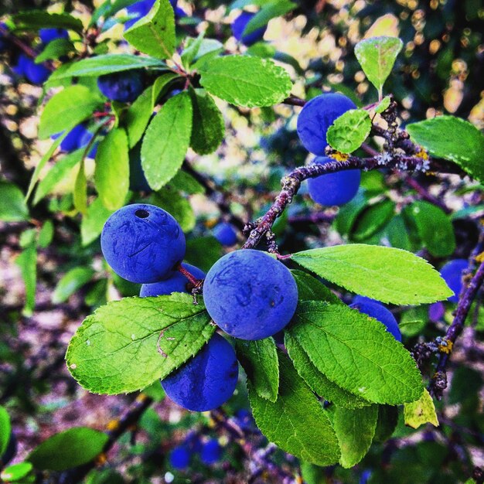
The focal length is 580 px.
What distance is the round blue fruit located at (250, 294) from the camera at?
8.5 centimeters

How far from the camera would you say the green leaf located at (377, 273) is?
9.1 centimeters

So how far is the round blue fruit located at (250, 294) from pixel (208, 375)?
2.0 centimeters

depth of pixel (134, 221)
10.0 centimeters

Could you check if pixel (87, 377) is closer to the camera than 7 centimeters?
Nope

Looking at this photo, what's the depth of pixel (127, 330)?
9.1 centimeters

